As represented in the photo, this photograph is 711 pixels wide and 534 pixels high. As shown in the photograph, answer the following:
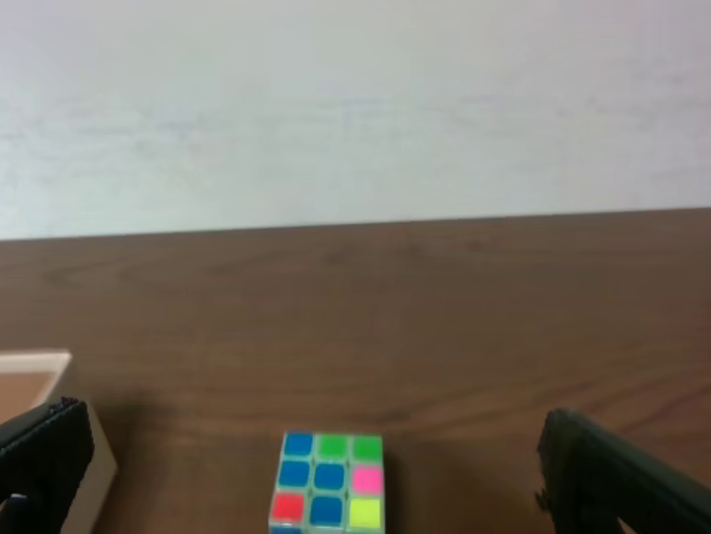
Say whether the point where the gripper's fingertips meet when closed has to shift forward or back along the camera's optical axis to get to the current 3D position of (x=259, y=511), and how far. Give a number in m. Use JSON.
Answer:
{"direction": "forward", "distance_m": 0.197}

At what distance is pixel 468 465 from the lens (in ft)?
1.06

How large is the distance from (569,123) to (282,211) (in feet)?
1.17

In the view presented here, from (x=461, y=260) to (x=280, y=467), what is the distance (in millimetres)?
351

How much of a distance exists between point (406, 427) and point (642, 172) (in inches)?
18.76

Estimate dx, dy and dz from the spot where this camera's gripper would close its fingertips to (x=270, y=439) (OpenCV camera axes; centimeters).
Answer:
(-5.2, 8.9, 24.4)

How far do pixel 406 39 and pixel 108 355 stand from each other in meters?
0.44

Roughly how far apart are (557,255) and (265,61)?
1.266ft

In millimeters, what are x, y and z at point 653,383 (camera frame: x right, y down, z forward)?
(226, 89, 386)

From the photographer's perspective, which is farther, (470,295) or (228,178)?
(228,178)

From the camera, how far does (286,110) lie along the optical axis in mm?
545

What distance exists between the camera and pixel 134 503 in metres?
0.29

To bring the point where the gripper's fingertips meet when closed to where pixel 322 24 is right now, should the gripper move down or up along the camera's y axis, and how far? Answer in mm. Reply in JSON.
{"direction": "up", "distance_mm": 291}

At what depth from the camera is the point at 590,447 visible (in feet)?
0.27

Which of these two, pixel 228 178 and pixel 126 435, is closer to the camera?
pixel 126 435

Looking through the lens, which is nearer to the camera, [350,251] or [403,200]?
[350,251]

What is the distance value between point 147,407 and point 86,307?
0.18m

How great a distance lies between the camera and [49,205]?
58.0 cm

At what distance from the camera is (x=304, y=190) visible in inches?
23.44

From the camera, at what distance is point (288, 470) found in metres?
0.25

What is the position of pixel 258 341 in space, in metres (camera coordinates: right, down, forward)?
(-0.089, 0.068, 0.430)

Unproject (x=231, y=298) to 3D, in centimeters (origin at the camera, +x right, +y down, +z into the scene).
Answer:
(-12.8, 3.3, 48.8)

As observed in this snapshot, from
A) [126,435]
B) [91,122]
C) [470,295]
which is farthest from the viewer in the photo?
[91,122]

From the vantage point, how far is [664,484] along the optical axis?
67mm

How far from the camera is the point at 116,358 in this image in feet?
1.34

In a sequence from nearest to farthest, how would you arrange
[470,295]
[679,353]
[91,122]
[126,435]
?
1. [126,435]
2. [679,353]
3. [470,295]
4. [91,122]

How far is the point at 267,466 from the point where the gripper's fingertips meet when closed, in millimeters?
251
